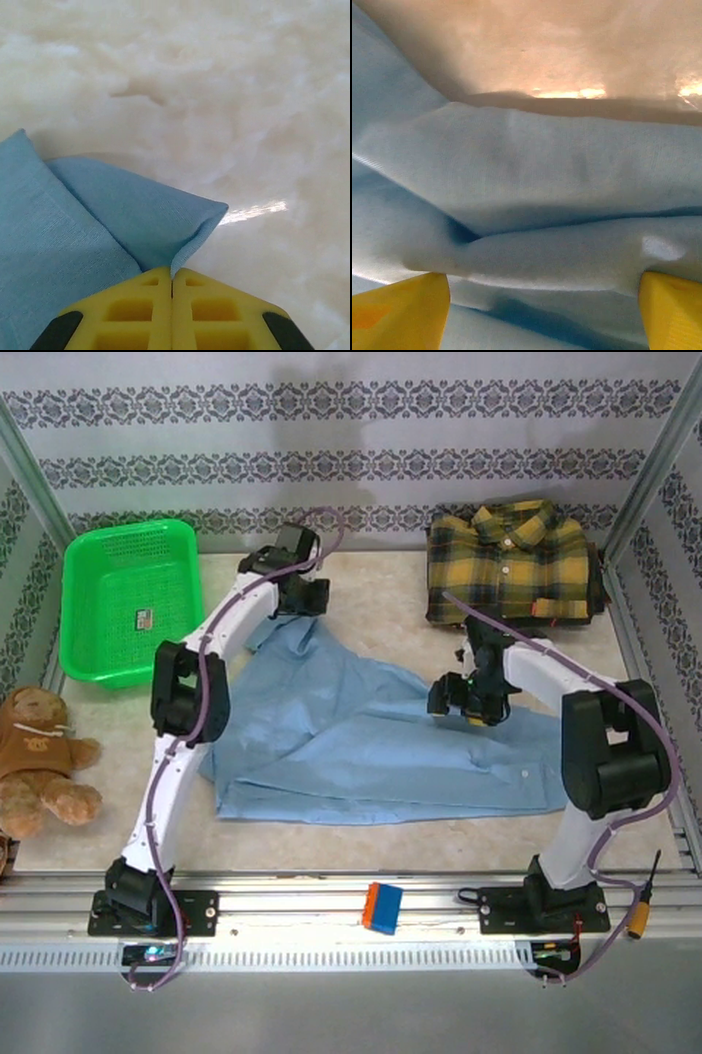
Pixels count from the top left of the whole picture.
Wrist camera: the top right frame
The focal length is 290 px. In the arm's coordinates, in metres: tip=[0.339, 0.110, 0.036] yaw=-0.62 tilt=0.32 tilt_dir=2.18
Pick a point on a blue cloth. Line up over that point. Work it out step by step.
Blue cloth: at (550, 255)
Spot straight below the gripper: (544, 286)
Gap right in the picture ~ 0.001 m
Gap up in the picture ~ 0.012 m
Picture right, in the arm's axes = (cos(yaw), sin(yaw)) = (cos(-0.62), sin(-0.62)) = (0.814, -0.581)
Picture up, in the arm's axes = (-sin(yaw), cos(yaw)) = (0.581, 0.814)
Move = gap right * picture right + gap up * picture up = 0.001 * (0.814, -0.581) + 0.012 * (0.581, 0.814) = (0.008, 0.009) m
New position = tip + move = (0.339, 0.110) + (0.008, 0.009) = (0.347, 0.119) m
Length of the move = sqrt(0.008**2 + 0.009**2) = 0.012 m
Lined up to begin with (within 0.02 m)? 0.012 < 0.02, so yes
